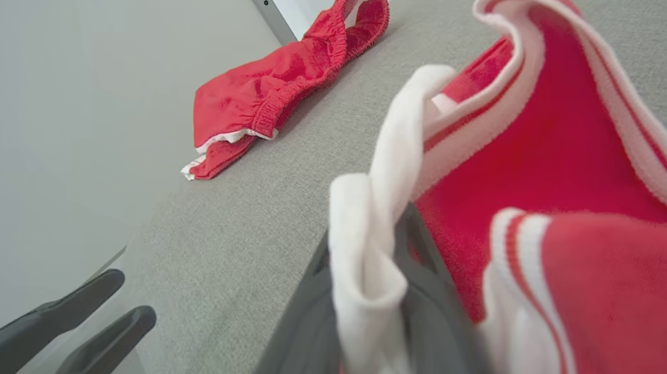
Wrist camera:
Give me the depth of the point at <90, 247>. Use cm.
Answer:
89
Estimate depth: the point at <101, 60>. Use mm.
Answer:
920
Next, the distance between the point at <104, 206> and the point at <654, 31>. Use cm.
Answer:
96
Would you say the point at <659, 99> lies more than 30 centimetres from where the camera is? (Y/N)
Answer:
N
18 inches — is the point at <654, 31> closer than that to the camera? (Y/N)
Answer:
Y
